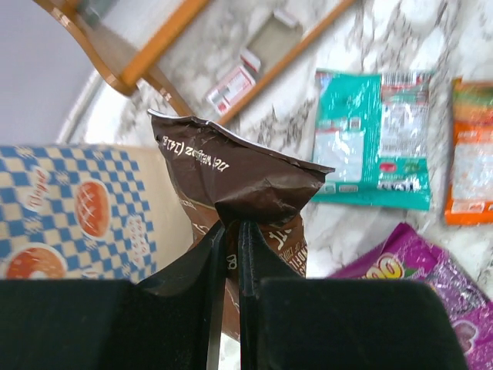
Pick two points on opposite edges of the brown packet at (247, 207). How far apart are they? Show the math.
Physical span ~ 6.8 cm
Opposite edges: (193, 225), (324, 182)
Span in pixels = sqrt((324 - 193)**2 + (225 - 182)**2) = 138 px
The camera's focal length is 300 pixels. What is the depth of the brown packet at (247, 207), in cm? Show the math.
Distance from the camera = focal length * physical span / span in pixels = 300 * 6.8 / 138 = 14.8 cm
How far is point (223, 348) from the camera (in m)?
0.073
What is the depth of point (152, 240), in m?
0.337
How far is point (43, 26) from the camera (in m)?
0.434
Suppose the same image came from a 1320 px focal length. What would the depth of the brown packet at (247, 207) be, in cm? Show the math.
Distance from the camera = focal length * physical span / span in pixels = 1320 * 6.8 / 138 = 65.0 cm
